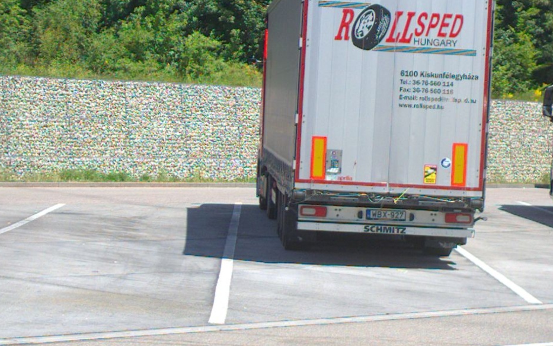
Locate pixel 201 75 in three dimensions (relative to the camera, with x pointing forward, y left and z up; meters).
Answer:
(57.57, 2.14, 2.76)

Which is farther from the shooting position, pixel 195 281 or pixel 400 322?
pixel 195 281

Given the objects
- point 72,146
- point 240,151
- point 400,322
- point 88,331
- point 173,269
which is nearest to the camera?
point 88,331

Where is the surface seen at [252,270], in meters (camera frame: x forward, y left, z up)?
(25.33, 0.30, -1.21)

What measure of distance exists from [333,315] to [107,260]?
6104 mm

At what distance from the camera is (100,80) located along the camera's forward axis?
52.3 m

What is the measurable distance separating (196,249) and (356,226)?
2773 mm

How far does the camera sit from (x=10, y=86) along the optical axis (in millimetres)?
50248

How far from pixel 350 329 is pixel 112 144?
1341 inches

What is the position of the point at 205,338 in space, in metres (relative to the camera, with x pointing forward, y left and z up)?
(17.44, 0.61, -1.41)

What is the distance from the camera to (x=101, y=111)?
52.2 meters

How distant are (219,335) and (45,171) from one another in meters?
33.4

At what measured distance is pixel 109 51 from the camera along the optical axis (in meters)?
55.6

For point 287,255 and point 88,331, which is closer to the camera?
point 88,331

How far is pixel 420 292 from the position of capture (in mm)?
23263

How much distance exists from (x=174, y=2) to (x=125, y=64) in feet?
8.53

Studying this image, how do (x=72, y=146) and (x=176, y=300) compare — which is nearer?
(x=176, y=300)

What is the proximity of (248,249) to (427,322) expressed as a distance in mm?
9593

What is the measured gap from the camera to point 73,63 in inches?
2103

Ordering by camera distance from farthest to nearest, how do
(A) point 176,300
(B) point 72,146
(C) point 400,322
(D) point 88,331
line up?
(B) point 72,146 > (A) point 176,300 > (C) point 400,322 > (D) point 88,331

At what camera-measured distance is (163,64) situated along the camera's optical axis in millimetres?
55622

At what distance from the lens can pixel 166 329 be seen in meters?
18.4

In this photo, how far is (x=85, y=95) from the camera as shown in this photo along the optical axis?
170 feet
